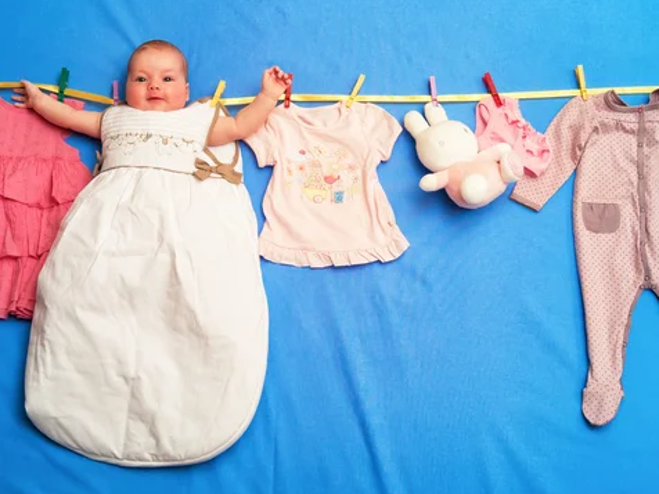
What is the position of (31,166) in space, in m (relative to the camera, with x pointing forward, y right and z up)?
(1.25, -0.63, 0.17)

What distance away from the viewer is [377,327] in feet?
4.06

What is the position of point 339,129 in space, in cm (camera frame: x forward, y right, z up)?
(134, 2, 26)

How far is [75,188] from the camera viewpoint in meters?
1.26

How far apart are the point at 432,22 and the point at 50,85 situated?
894mm

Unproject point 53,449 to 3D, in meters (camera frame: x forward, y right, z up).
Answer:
(1.09, -0.51, -0.37)

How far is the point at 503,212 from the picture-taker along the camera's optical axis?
1326 millimetres

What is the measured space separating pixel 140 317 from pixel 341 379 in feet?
1.35

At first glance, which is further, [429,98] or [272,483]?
[429,98]

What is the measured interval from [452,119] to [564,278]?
1.40 ft

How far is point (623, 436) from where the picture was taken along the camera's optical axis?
121cm

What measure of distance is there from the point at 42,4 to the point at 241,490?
1164 millimetres

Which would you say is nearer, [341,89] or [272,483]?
[272,483]

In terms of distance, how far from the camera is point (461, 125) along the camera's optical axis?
1287 millimetres

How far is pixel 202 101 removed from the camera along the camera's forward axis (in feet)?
4.26

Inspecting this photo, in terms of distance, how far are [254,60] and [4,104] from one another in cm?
56

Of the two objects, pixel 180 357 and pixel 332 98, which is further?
pixel 332 98

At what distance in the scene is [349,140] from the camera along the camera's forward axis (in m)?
1.33

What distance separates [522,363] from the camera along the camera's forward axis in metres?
1.24

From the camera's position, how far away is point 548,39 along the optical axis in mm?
1427

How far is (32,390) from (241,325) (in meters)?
0.40
